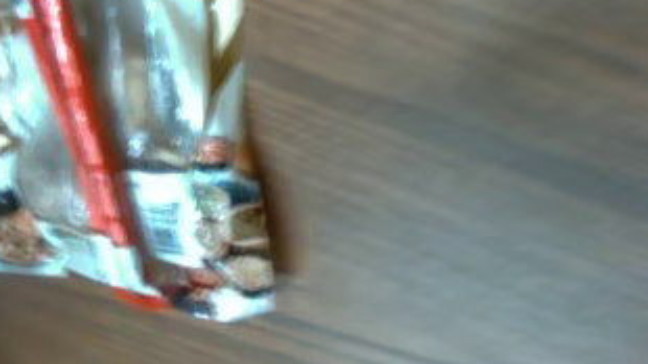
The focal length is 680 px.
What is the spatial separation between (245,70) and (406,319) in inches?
4.43

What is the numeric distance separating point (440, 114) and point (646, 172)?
0.216ft

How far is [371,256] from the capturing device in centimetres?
25.8

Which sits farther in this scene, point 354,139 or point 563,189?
point 354,139

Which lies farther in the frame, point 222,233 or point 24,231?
point 24,231

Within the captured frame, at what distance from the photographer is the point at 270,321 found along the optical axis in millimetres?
295

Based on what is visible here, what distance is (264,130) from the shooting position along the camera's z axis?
0.26m

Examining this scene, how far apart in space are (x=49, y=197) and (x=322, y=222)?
0.12 m

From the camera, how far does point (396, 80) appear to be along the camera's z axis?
22.6 centimetres

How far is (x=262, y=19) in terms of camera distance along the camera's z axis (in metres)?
0.24

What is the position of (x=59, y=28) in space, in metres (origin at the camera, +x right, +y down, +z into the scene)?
(-0.094, -0.054, 0.244)

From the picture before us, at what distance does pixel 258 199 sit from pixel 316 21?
70mm

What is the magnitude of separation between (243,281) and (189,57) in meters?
0.09

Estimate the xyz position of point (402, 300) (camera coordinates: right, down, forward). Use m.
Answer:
(0.030, 0.046, 0.260)

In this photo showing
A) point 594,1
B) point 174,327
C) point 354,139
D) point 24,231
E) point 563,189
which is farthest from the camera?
point 174,327

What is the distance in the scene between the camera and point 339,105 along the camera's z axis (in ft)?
0.78

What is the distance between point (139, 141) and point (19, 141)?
78 mm

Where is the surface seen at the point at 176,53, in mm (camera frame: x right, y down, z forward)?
(-51, -45, 240)

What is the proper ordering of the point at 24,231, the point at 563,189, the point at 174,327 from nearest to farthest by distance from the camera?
the point at 563,189 → the point at 24,231 → the point at 174,327

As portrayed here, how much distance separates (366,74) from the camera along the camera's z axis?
230 mm

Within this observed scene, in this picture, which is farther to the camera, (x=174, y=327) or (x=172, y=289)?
(x=174, y=327)

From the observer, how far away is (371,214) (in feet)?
0.82

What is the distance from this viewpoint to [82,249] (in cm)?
29.2
